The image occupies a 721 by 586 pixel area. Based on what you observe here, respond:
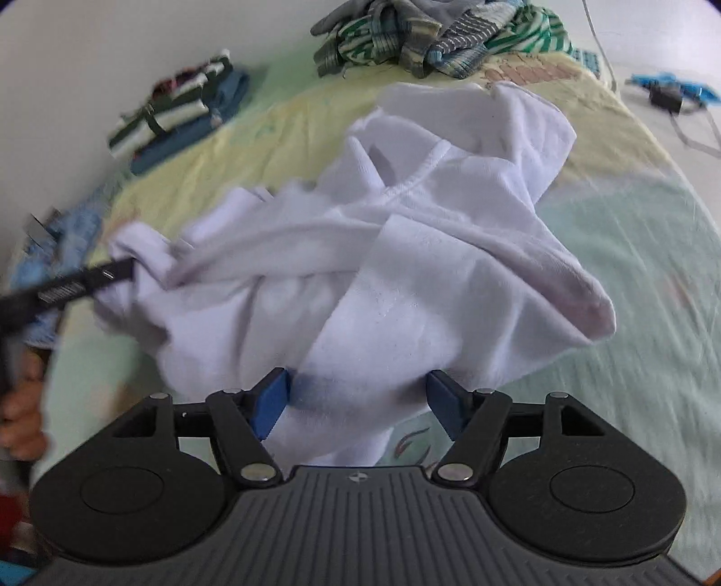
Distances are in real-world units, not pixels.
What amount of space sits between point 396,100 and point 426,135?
0.363ft

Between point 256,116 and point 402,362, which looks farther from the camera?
point 256,116

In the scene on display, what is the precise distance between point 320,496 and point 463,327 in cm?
9.5

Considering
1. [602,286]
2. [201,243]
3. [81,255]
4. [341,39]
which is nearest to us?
[602,286]

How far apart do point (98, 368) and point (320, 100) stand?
43.0cm

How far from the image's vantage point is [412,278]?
0.452 ft

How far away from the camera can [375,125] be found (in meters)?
0.261

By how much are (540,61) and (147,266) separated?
0.476 metres

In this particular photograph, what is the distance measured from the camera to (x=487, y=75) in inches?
12.08

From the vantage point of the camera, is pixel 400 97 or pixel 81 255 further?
pixel 81 255

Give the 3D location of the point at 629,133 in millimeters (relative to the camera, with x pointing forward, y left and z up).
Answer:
(207, -246, 149)

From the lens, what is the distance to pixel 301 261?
0.577 ft

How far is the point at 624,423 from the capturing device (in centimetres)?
12.5

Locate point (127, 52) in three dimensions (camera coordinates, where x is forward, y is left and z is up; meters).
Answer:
(0.439, 0.505, 0.522)

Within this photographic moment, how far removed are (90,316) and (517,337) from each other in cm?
47.9

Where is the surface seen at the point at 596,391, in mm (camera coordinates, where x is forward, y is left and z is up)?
(140, -124, -51)

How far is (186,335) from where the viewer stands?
163 millimetres

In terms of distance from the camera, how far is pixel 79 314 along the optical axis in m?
0.361

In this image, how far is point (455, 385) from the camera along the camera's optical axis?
0.111 metres

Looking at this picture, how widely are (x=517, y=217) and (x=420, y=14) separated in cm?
32.0

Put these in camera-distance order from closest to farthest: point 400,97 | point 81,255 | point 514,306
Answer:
point 514,306 < point 400,97 < point 81,255

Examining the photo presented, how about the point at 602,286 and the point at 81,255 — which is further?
the point at 81,255

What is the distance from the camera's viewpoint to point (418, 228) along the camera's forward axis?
0.477 feet
